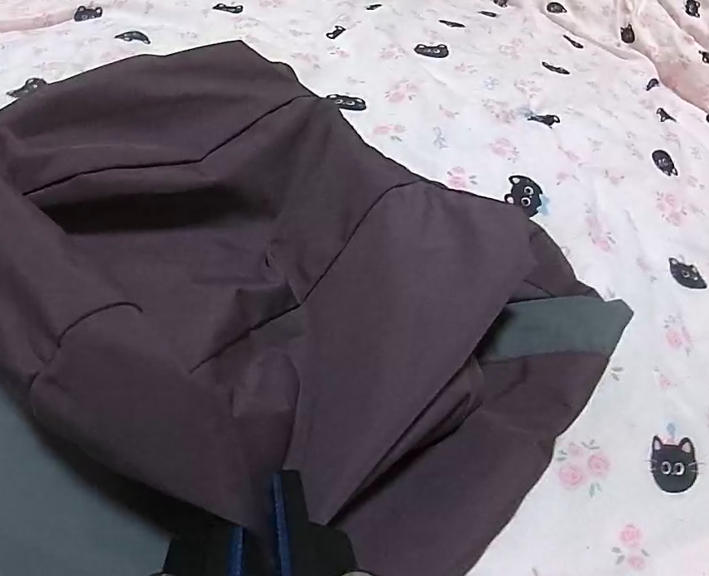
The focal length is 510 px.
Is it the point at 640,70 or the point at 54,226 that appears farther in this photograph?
the point at 640,70

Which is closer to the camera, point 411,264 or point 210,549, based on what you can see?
point 210,549

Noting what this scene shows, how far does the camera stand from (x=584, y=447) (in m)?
0.208

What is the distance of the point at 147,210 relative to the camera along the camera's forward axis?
180mm

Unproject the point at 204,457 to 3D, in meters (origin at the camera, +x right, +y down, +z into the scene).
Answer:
(-0.034, 0.039, 0.109)

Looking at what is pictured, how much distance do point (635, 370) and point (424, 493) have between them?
6.11 inches

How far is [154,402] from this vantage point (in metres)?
0.111

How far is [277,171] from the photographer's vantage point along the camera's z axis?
201mm

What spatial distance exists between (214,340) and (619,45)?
73.7cm

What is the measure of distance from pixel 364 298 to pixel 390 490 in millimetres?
61

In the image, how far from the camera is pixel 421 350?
150 mm

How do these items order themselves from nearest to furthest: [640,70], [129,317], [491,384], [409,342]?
[129,317], [409,342], [491,384], [640,70]

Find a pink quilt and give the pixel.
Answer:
(643, 144)

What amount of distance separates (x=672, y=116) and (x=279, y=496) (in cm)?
59.1

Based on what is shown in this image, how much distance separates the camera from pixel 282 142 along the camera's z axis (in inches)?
8.04

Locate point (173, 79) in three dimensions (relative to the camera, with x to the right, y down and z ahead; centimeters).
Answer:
(-7.5, -9.4, 20.4)

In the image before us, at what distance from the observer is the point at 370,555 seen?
0.456ft

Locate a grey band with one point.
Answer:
(557, 329)

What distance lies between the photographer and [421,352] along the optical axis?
0.150 meters
